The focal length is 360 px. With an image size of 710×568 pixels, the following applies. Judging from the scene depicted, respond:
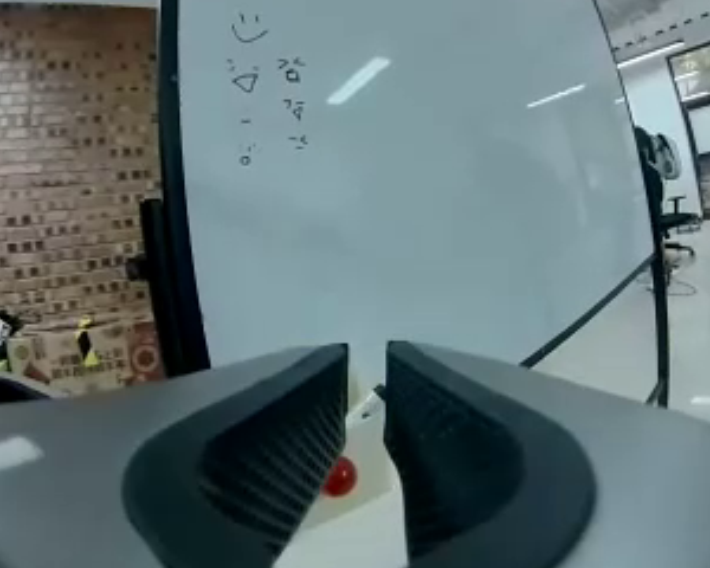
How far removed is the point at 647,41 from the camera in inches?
113.78

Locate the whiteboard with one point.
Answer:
(377, 121)

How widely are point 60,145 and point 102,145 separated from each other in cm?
19.4

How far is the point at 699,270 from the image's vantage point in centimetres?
234.3

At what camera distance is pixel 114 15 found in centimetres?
126.9

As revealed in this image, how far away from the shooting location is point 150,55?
4.627 feet

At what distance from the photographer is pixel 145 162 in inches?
58.69

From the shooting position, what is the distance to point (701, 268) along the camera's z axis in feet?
7.758

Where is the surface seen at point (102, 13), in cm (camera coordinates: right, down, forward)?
(-130.4, -123.5, 123.3)

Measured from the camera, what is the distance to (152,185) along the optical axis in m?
1.526

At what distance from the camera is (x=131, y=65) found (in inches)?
54.07

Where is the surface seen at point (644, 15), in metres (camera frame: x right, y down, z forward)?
(2.768, -2.314, 2.101)
